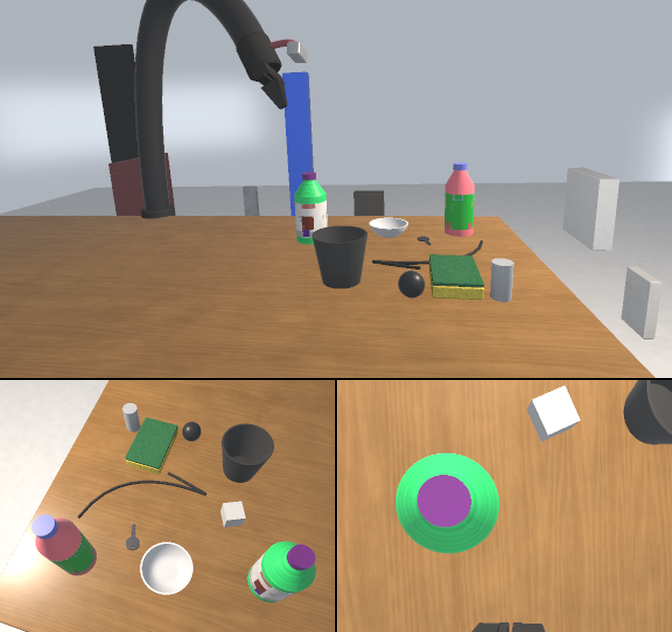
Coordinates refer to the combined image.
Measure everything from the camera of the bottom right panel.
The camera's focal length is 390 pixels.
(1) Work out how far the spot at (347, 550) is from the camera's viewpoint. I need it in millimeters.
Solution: 368 mm
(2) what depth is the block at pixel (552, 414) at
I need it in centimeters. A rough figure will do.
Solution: 35 cm
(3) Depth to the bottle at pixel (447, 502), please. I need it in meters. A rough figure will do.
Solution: 0.23 m
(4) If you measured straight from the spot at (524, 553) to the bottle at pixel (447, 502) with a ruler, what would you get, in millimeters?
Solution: 168 mm
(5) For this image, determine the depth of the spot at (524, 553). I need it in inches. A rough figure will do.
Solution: 15 in
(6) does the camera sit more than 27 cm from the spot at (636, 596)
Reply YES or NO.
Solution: YES
